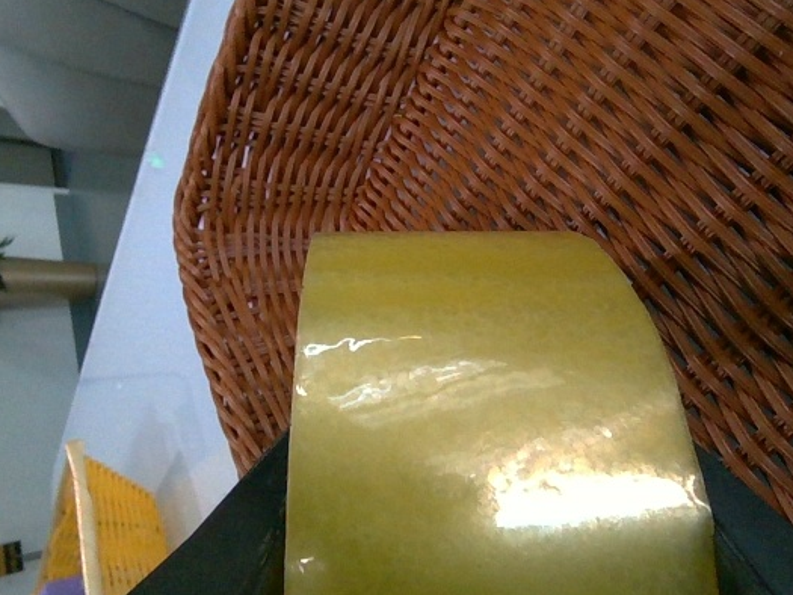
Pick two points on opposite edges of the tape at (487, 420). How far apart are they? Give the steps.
True size ~ 4.9 cm
Opposite edges: (290, 431), (688, 431)
Apparent size = 688 - 290 = 398 px
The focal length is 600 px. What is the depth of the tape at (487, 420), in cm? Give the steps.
Depth = focal length * true size / apparent size = 600 * 4.9 / 398 = 7.4 cm
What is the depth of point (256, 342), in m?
0.21
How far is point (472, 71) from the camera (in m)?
0.19
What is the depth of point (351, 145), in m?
0.23
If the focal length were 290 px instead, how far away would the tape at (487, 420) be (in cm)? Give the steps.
Depth = focal length * true size / apparent size = 290 * 4.9 / 398 = 3.6 cm
